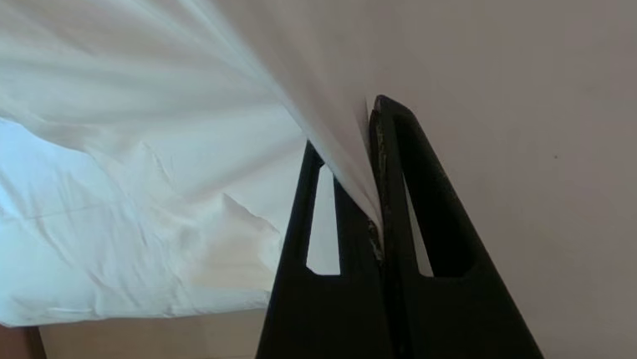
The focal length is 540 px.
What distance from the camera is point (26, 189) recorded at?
27.25 inches

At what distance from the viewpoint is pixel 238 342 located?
56.45 inches

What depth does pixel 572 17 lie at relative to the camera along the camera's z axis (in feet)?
1.196

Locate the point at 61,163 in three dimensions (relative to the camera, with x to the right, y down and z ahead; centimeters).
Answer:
(-31.0, -2.0, 65.3)

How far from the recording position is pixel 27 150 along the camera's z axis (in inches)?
26.84

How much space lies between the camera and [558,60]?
0.369 m

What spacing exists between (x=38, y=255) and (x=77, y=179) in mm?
129

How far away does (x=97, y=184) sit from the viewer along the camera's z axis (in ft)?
2.041

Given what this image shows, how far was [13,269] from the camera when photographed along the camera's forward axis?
28.86 inches

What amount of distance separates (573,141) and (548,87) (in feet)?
0.134

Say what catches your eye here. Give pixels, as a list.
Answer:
- white sheet [165,25]

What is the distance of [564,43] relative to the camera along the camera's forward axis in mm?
367

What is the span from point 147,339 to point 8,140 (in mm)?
999

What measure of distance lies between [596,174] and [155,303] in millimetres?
498

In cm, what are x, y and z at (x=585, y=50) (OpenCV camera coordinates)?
(18.6, -8.9, 36.5)
